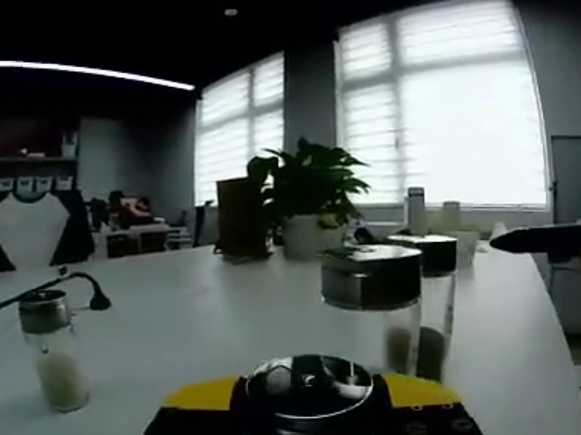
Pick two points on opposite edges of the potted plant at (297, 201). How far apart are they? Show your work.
Actual span ≈ 29.4 cm
Edges: (265, 214), (356, 178)
Span in the image = √((356 − 265)² + (214 − 178)²) = 98 px
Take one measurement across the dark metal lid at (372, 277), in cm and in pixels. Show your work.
Actual span ≈ 5.1 cm
Edges: (321, 277), (420, 277)
Span in the image = 420 − 321 = 99 px
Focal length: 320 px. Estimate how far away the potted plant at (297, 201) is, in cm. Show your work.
Distance from the camera = focal length × actual span / span in the image = 320 × 29.4 / 98 = 96.0 cm
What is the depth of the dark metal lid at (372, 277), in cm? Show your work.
Distance from the camera = focal length × actual span / span in the image = 320 × 5.1 / 99 = 16.5 cm
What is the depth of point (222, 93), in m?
3.808
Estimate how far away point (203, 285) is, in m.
0.622
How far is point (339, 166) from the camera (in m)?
0.957
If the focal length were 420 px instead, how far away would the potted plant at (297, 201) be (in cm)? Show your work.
Distance from the camera = focal length × actual span / span in the image = 420 × 29.4 / 98 = 126.0 cm
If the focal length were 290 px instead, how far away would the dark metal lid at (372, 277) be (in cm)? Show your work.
Distance from the camera = focal length × actual span / span in the image = 290 × 5.1 / 99 = 14.9 cm
